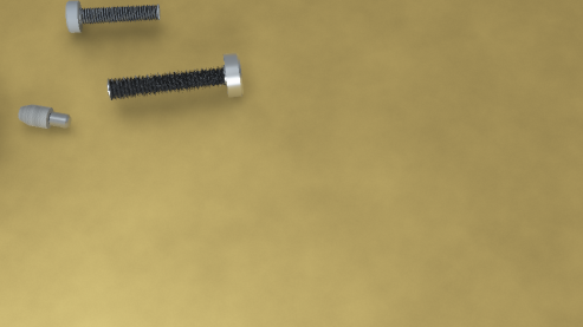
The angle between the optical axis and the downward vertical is 31 deg.
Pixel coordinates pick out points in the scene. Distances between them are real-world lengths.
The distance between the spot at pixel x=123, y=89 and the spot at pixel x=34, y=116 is 2.4 inches.
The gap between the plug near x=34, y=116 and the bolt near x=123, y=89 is 1.1 inches.
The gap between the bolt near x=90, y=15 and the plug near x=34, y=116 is 2.5 inches.
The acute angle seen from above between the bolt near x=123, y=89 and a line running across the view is 8 deg.
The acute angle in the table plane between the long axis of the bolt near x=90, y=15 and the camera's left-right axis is 3 deg.
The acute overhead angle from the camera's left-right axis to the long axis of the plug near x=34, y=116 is 12 deg.
